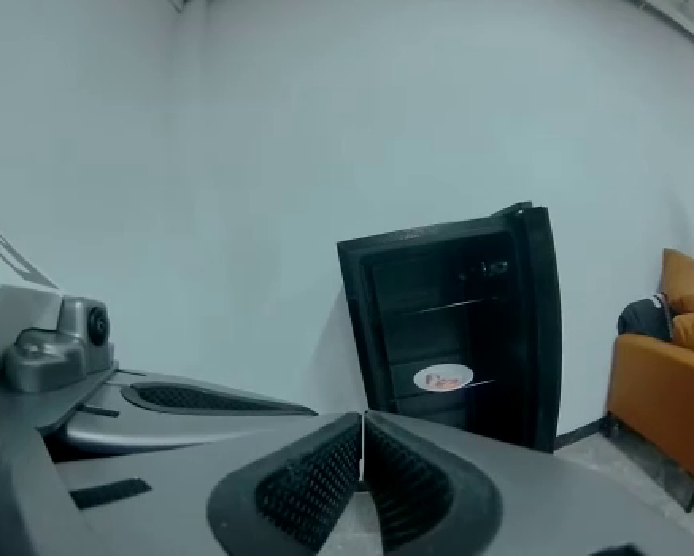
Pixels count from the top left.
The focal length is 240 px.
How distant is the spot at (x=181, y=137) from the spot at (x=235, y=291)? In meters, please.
About 0.720m, straight-line.
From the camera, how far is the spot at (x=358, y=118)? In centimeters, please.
About 78.0cm.
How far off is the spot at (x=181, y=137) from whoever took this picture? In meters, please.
0.848m, roughly.
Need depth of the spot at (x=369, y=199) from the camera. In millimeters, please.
Around 790mm.
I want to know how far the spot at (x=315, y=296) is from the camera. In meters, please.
Its depth is about 0.829m.
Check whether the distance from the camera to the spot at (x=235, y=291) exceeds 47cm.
yes
